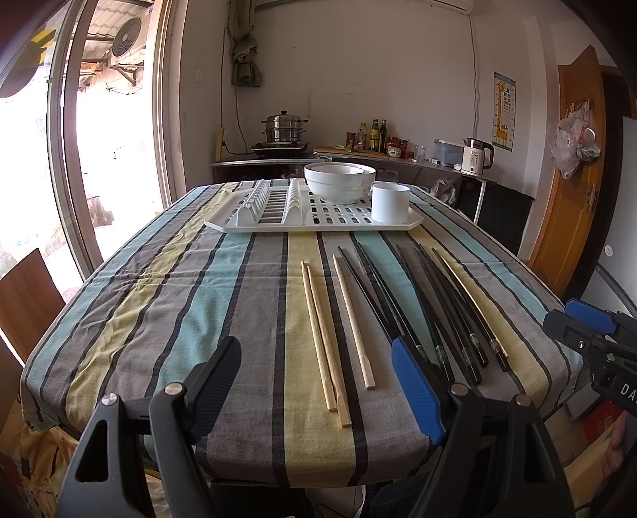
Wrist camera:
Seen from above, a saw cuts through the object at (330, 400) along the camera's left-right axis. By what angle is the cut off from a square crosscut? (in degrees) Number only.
10
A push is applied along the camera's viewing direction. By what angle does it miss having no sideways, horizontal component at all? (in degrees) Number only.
60
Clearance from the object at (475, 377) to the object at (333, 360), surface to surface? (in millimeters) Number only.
107
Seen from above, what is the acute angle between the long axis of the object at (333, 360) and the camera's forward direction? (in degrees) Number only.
10
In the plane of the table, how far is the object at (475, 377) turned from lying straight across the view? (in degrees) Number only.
85
